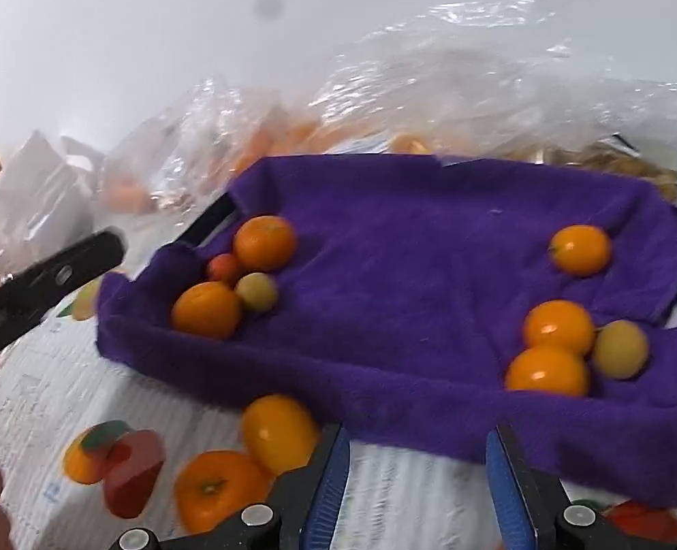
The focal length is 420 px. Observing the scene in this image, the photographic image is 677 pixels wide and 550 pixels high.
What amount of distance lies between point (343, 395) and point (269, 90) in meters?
0.352

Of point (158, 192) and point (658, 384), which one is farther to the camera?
point (158, 192)

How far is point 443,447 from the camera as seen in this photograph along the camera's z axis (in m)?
0.158

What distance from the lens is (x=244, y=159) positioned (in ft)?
1.207

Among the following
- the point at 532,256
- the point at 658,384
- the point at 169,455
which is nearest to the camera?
the point at 658,384

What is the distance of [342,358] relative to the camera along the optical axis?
0.695 feet

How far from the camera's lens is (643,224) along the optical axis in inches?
8.81

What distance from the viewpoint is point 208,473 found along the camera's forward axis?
0.471ft

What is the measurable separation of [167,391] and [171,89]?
0.417 metres

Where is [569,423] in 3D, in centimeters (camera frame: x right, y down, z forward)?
(8.2, 5.3, 12.7)

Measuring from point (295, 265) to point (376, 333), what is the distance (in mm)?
89

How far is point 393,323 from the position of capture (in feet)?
0.732

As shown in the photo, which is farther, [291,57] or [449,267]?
[291,57]

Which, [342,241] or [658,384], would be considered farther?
[342,241]

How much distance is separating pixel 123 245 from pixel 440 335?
0.164m

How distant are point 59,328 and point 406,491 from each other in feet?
1.051

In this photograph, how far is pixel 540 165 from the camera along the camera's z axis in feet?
0.895

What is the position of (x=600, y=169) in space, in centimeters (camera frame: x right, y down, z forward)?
(19.6, -8.8, 27.1)

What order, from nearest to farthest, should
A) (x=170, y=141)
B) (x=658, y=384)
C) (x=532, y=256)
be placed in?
(x=658, y=384) → (x=532, y=256) → (x=170, y=141)

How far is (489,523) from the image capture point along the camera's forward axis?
0.437 feet

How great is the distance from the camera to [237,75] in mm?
444

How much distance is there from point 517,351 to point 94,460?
0.243 metres

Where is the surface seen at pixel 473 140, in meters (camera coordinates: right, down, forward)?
(0.100, -0.107, 0.302)
